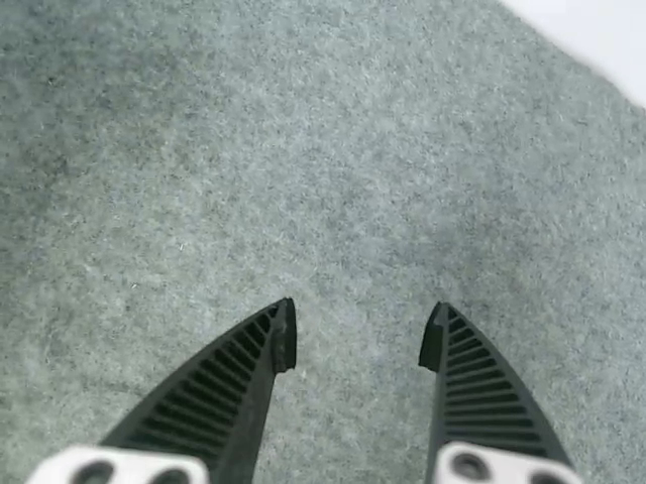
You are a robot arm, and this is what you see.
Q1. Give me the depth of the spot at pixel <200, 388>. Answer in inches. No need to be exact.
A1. I'd say 4 inches.

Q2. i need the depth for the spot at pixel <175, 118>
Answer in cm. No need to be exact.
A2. Around 28 centimetres.

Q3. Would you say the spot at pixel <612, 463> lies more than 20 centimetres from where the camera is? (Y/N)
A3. Y

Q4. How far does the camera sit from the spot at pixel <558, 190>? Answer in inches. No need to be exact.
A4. It's 13 inches away.

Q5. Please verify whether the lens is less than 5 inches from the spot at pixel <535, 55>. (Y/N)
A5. N

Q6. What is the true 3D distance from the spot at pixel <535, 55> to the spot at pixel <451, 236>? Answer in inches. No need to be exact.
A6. About 6 inches apart.

